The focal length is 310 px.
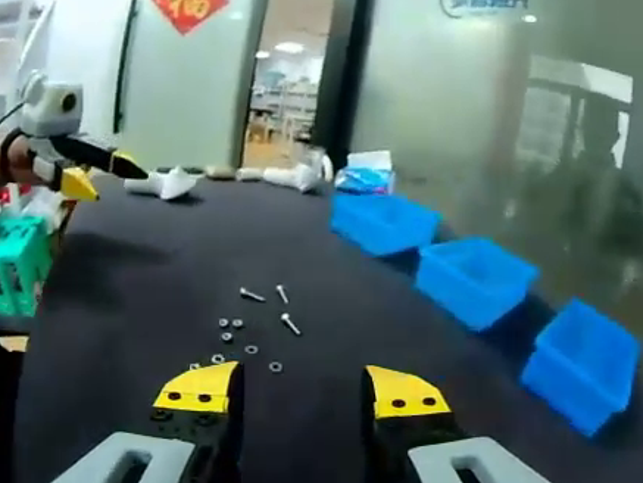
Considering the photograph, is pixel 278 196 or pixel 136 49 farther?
pixel 136 49

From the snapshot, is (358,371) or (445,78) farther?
(445,78)

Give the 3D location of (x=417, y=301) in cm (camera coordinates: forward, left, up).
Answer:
(35.2, -11.3, -7.1)

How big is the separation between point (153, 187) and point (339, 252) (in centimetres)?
33.9

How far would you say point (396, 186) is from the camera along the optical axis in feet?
2.56

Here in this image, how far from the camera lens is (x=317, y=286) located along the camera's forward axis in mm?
342

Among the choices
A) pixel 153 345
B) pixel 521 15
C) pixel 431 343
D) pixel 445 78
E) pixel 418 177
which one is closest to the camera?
pixel 153 345

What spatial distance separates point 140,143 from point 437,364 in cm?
177.5

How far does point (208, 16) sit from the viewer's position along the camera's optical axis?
1.29 metres

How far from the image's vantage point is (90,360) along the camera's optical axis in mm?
172

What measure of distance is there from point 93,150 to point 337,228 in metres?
0.37

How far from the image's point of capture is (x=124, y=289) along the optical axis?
0.26 meters

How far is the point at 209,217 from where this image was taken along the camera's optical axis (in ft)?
1.50

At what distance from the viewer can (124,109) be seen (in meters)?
1.34

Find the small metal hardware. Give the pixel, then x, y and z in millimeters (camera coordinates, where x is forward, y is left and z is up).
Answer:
[237, 323], at (258, 72, -72)

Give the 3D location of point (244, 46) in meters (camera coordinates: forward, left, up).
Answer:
(1.469, 0.421, 1.094)

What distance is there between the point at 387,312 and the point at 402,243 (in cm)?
16.5

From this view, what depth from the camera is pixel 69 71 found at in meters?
1.08
